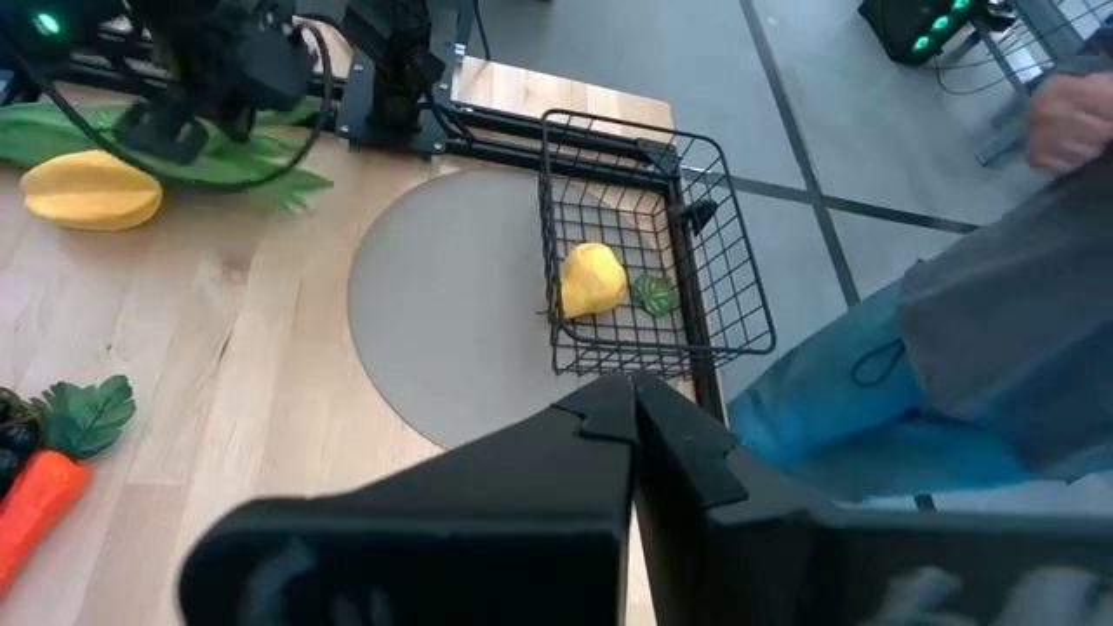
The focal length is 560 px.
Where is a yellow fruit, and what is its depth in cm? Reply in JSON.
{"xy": [87, 190], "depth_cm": 48.7}
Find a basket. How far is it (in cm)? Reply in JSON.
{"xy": [635, 192], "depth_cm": 76.8}
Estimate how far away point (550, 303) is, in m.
0.628
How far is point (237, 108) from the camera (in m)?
0.463
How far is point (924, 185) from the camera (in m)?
2.598
